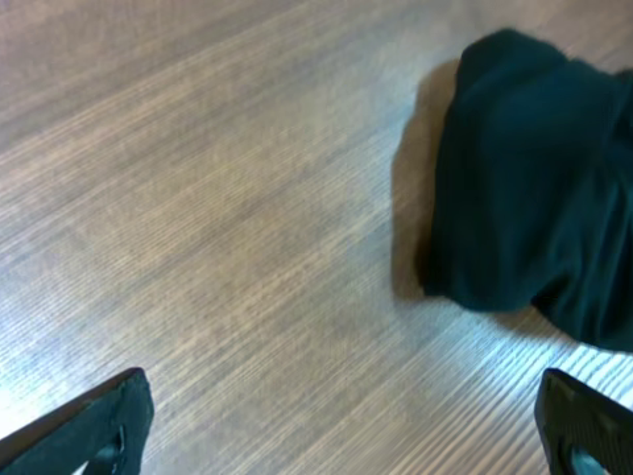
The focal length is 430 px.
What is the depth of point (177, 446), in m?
0.232
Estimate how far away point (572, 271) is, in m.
0.264
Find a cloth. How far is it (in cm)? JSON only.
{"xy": [555, 239], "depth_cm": 25.8}
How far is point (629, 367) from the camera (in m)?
0.332
